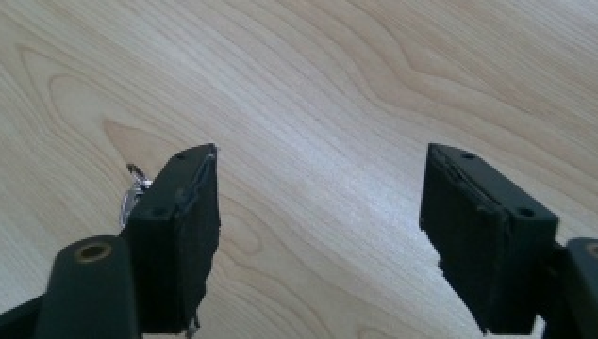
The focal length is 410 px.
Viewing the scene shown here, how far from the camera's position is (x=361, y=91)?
20.7 centimetres

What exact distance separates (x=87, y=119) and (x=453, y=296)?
0.193m

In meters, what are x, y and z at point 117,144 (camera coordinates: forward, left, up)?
(0.201, 0.090, 0.013)

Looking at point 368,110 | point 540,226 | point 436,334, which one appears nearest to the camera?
point 540,226

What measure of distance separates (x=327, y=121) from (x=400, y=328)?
0.323ft

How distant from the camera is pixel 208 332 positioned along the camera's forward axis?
0.578 feet

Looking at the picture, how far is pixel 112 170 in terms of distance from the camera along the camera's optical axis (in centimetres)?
19.7

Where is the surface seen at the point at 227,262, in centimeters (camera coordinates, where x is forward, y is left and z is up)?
(18.4, 3.2, -4.2)

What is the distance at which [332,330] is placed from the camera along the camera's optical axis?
176 millimetres

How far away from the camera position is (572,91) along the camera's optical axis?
20.5cm

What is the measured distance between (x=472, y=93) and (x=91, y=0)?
21.4 centimetres

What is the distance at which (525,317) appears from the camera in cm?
7.5

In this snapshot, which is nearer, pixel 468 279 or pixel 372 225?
pixel 468 279

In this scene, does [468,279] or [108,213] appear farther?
[108,213]

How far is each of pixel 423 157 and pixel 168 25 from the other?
0.152 meters

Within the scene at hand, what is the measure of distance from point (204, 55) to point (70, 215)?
103 mm

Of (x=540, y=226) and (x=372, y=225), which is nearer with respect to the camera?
(x=540, y=226)

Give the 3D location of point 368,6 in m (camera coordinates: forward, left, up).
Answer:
(0.221, -0.038, 0.089)

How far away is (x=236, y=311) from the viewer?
0.585 feet

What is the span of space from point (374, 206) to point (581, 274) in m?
0.128

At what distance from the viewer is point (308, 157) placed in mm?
197

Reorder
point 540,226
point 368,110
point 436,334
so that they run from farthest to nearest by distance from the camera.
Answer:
point 368,110, point 436,334, point 540,226

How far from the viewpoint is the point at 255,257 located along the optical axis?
18.5 centimetres
